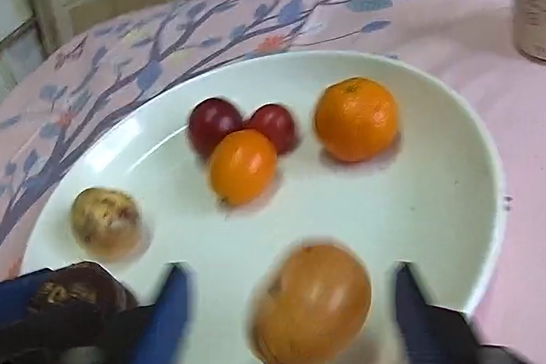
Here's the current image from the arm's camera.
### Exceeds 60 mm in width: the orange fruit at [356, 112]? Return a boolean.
false

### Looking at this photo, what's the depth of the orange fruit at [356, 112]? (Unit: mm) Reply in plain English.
From where the picture was taken, the orange fruit at [356, 112] is about 224 mm away.

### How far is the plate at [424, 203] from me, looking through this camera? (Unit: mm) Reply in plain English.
From where the picture was taken, the plate at [424, 203] is about 208 mm away.

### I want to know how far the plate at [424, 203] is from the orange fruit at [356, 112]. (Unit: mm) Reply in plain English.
The direct distance between the plate at [424, 203] and the orange fruit at [356, 112] works out to 57 mm.

